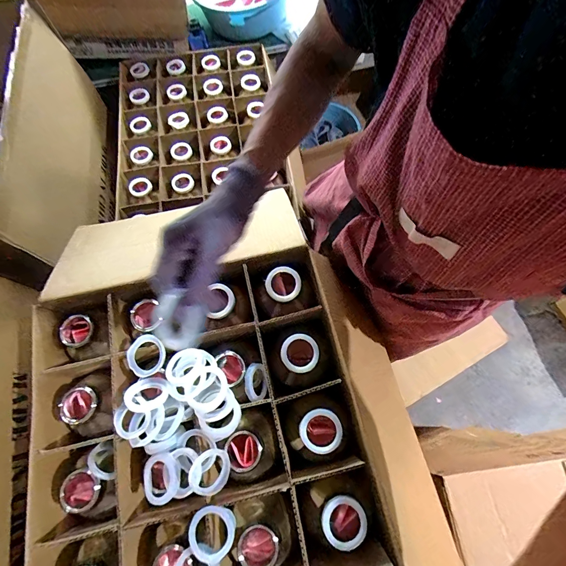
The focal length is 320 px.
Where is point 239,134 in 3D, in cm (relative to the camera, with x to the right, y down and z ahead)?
(-12.5, -42.8, 91.5)

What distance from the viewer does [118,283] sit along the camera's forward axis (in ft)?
1.764

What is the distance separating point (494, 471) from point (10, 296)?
930 millimetres

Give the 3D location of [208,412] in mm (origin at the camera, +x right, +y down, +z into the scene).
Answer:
(-101, 174, 428)

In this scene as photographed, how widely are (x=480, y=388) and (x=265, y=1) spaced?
1.679 m

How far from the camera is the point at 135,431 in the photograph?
0.439m

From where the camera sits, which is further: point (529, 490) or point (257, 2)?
point (257, 2)

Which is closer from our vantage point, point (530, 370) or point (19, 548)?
point (19, 548)

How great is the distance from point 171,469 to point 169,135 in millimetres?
827

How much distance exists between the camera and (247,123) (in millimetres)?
926

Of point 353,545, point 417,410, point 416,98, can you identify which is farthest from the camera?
point 417,410

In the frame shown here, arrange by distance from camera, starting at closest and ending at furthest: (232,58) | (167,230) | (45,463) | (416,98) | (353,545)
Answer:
1. (416,98)
2. (167,230)
3. (353,545)
4. (45,463)
5. (232,58)

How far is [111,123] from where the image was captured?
40.85 inches

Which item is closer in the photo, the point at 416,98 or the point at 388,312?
the point at 416,98

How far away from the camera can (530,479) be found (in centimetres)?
58.2

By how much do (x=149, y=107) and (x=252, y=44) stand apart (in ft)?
1.297

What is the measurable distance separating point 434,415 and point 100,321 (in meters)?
1.325

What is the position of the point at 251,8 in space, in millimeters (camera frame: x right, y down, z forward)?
(-102, -890, 1031)

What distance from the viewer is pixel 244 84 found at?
965mm

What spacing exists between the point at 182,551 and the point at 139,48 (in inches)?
49.38

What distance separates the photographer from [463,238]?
257mm

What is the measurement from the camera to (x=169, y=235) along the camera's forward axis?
287 millimetres

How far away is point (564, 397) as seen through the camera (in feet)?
4.297
